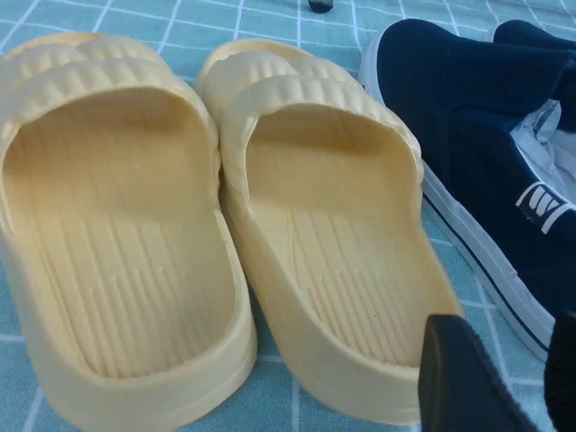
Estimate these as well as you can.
- depth at the spot at pixel <50, 98> (millimeters): 218
- the spot at pixel <308, 163> vs the spot at pixel <264, 370> farther: spot at pixel <308, 163>
- the spot at pixel <180, 339> z distance from camera (millimeters): 209
- camera depth of the spot at pixel <564, 250> (millimeters): 238
- camera range to the spot at pixel <15, 399> (millimeters): 200
- straight-line distance the spot at pixel <50, 98> to the spot at pixel <15, 399> (millimeters): 115
